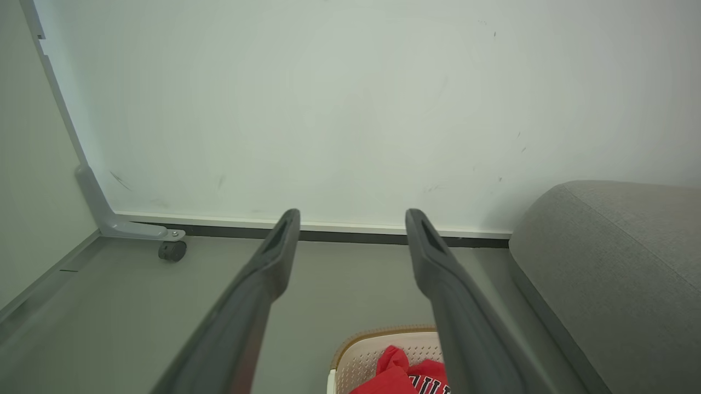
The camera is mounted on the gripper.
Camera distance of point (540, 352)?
0.595 m
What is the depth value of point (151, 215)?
0.707 m
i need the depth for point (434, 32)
0.536 m
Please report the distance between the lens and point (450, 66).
0.574 m
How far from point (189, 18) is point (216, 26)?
0.050 m
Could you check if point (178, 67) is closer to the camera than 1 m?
yes
